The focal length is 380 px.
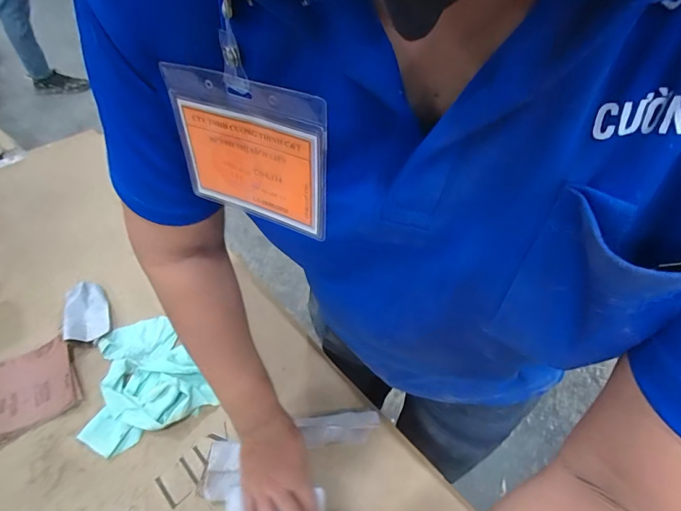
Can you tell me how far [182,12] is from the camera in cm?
18.3

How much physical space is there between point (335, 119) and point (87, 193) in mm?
901

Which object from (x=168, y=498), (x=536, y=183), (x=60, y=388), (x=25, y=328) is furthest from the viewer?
(x=25, y=328)

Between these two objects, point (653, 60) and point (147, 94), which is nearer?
point (653, 60)

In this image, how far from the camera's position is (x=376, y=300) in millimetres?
265

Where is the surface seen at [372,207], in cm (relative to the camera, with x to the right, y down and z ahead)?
(1.7, -2.6, 20.5)

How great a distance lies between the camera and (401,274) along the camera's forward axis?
0.747ft

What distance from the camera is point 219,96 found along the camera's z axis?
0.661 ft

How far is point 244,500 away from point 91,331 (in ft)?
1.186

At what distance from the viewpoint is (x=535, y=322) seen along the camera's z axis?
0.183m

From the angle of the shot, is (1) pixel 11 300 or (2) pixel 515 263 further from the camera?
(1) pixel 11 300

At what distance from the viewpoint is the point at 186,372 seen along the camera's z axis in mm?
555

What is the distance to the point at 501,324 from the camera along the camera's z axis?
0.203 meters

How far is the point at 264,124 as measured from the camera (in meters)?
0.200

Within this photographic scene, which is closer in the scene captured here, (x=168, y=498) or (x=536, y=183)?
(x=536, y=183)

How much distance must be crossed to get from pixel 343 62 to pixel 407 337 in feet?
0.655

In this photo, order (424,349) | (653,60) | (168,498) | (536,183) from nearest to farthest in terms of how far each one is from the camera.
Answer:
(653,60) → (536,183) → (424,349) → (168,498)

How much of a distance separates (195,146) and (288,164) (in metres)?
0.066

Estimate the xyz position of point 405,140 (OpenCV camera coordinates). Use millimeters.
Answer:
(30, -53, 176)

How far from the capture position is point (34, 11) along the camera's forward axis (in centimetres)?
167.6

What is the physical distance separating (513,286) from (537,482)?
105 mm

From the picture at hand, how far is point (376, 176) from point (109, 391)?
541mm

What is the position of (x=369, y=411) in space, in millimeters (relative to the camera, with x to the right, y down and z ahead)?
(41, 224, 553)
